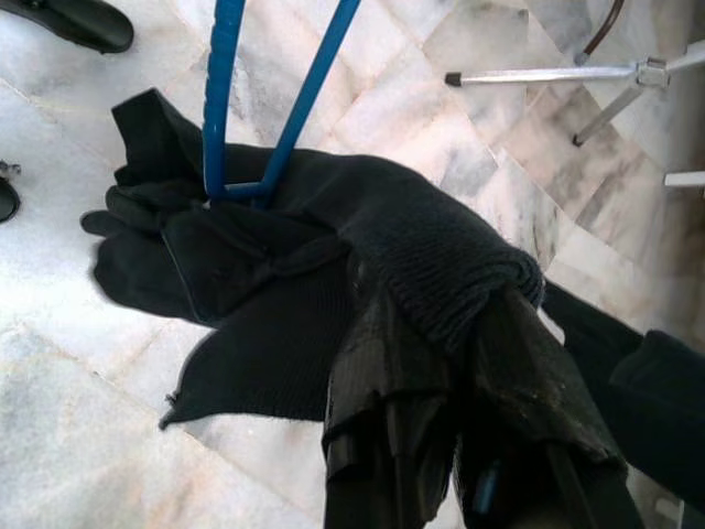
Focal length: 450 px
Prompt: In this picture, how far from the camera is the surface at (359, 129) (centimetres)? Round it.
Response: 85 centimeters.

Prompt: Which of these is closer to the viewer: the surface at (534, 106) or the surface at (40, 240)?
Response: The surface at (40, 240).

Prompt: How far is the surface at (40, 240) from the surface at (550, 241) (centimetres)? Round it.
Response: 107 centimeters.

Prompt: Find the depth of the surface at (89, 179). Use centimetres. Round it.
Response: 67 centimeters.

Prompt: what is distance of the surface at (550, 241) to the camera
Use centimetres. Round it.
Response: 112 centimeters.

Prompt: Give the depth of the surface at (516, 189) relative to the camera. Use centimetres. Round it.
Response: 105 centimeters.

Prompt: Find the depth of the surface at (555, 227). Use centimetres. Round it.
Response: 113 centimeters.

